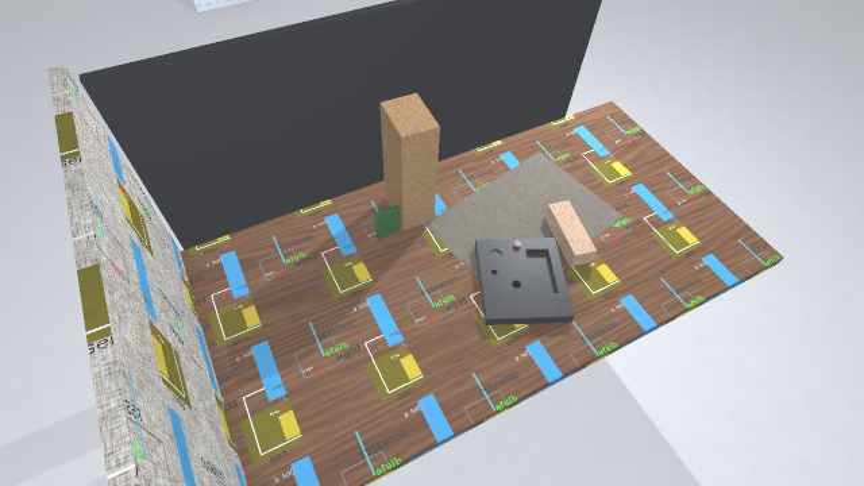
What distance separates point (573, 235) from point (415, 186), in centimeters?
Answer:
33 cm
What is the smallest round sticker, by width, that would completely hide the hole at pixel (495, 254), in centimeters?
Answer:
3 cm
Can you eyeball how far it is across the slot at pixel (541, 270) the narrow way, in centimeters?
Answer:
5 cm
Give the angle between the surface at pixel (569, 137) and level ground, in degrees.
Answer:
0 degrees
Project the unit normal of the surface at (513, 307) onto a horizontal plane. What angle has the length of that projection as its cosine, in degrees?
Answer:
90 degrees
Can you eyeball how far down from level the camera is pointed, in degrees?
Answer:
54 degrees
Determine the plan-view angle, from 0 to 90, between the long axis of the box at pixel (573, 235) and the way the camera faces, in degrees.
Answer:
18 degrees
